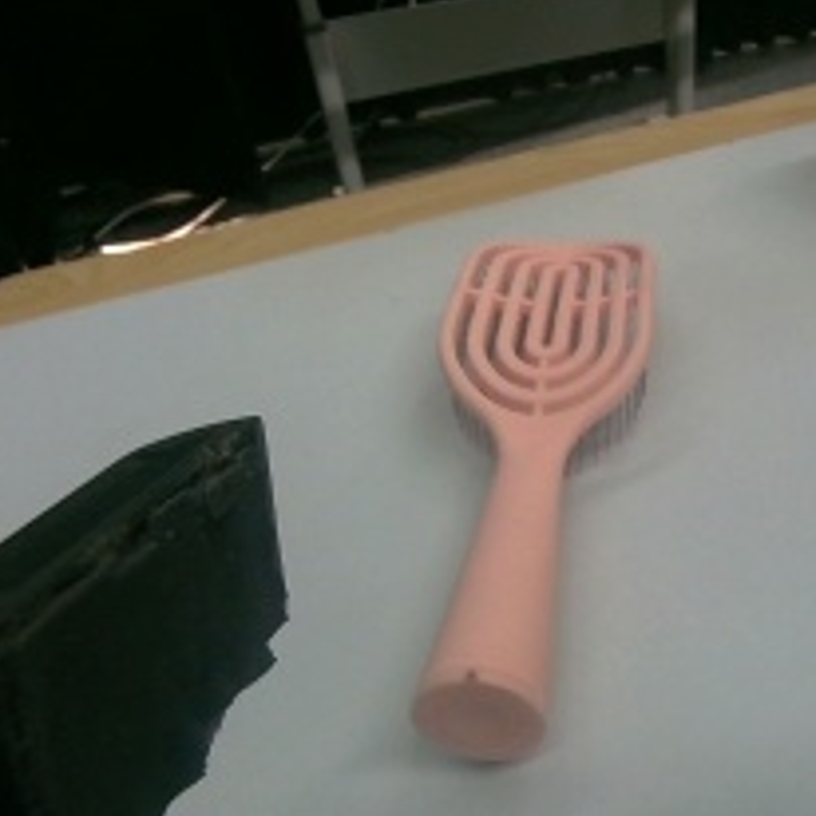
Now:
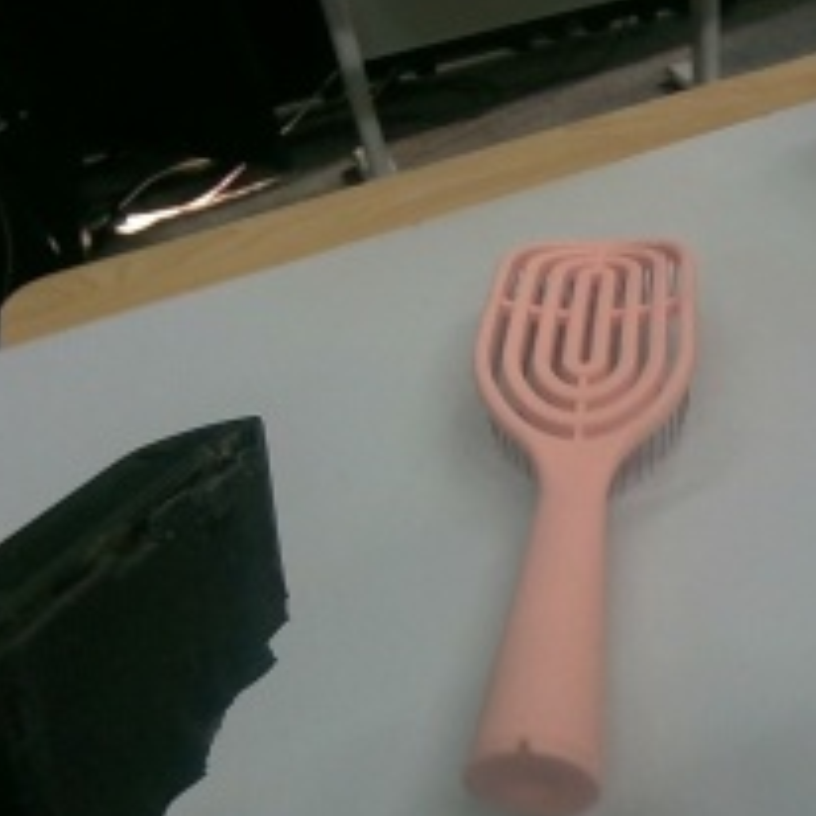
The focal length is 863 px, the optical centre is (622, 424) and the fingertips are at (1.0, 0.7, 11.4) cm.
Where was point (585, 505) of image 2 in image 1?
[541, 473]
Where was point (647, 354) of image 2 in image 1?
[606, 339]
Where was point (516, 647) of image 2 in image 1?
[469, 593]
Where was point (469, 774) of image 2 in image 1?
[418, 708]
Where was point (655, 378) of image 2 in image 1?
[613, 360]
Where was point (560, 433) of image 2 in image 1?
[520, 409]
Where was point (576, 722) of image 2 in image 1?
[523, 659]
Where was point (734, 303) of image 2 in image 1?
[695, 304]
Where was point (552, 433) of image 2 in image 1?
[513, 409]
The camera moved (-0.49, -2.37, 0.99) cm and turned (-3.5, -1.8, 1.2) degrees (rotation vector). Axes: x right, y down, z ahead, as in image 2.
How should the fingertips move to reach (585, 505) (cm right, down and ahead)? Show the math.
Match in image 1: (541, 473)
Lens distortion: small
With the camera's turn undone = (541, 473) rotated by (3.5, 1.8, -1.2) degrees = (569, 422)
Shift in y = 422 - 505 = -83 px
Pixels from centre = 422 - 424 = -2 px
Depth = (focal length × move down - pixels from centre × move ahead) / shift = (863 × (-2.37) - (-2) × 0.99) / (-83) = (-2045.31 - (-1.98)) / (-83) = -2043.33 / (-83) = 24.6 cm
Right of the camera = (x - centre x) × depth / focal length = (585 - 622) × 24.6 / 863 = -1.1 cm
Down from the camera = (y - centre y) × depth / focal length = (505 - 424) × 24.6 / 863 = 2.3 cm
Offset = (right, down, depth) - fingertips = (-1.1, 2.3, 24.6) - (1.0, 0.7, 11.4) = (-2.1, 1.6, 13.2) cm
Between the fingers? no
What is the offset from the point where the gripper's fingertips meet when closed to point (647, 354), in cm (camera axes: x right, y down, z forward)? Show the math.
Match in image 1: (606, 339)
Lens distortion: small
With the camera's turn undone = (606, 339) rotated by (3.5, 1.8, -1.2) degrees = (631, 285)
Shift in y = 285 - 354 = -69 px
Pixels from centre = 285 - 424 = -139 px
Depth = (focal length × move down - pixels from centre × move ahead) / shift = (863 × (-2.37) - (-139) × 0.99) / (-69) = (-2045.31 - (-137.61)) / (-69) = -1907.7 / (-69) = 27.6 cm
Right of the camera = (x - centre x) × depth / focal length = (647 - 622) × 27.6 / 863 = 0.8 cm
Down from the camera = (y - centre y) × depth / focal length = (354 - 424) × 27.6 / 863 = -2.2 cm
Offset = (right, down, depth) - fingertips = (0.8, -2.2, 27.6) - (1.0, 0.7, 11.4) = (-0.2, -2.9, 16.2) cm
Between the fingers? no
